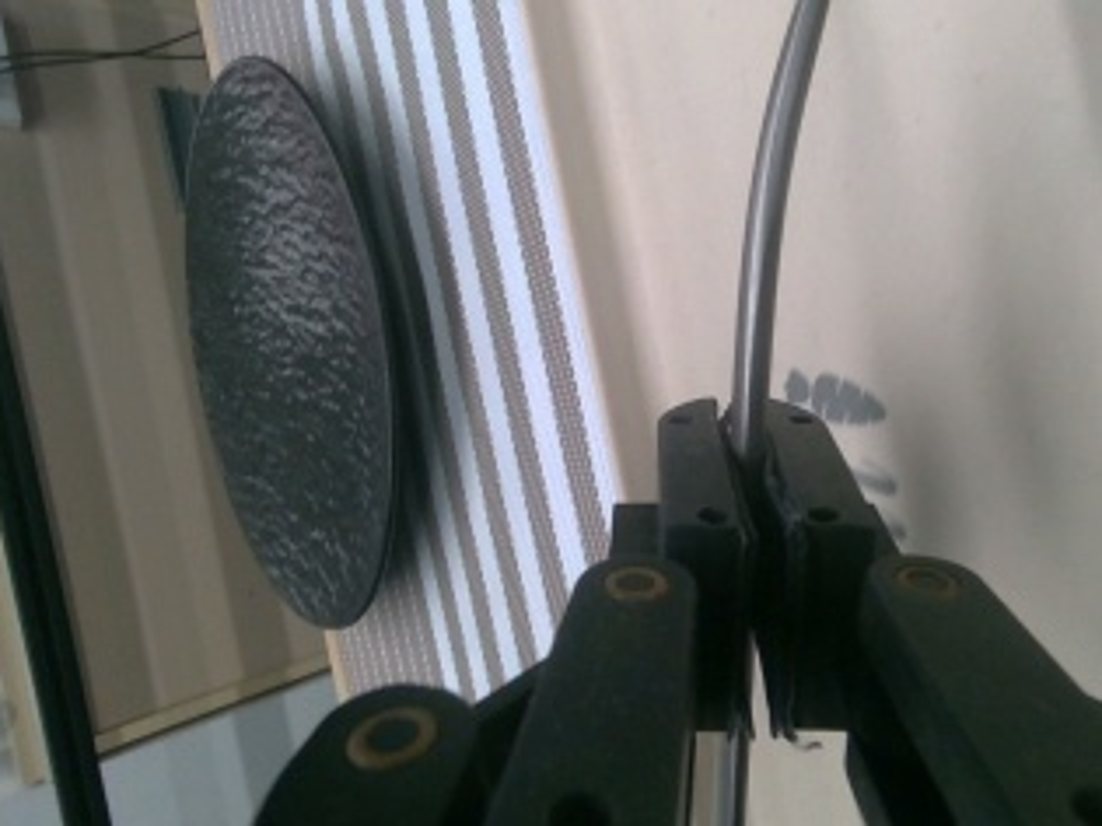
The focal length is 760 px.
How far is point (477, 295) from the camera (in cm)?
21.2
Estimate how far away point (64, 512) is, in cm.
108.9
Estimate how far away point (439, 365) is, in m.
0.235
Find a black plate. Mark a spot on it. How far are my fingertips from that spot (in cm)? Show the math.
Where the fingertips would meet: at (720, 468), depth ≈ 11.4 cm
Black plate: at (292, 341), depth ≈ 30.3 cm
Ahead = object depth − fingertip depth = 30.3 − 11.4 = 18.9 cm
Right of the fingertips ≈ -15.5 cm
Down from the fingertips ≈ -3.8 cm
Total distance = √(ahead² + right² + down²) = √(18.9² + (-15.5)² + (-3.8)²) = 24.7 cm
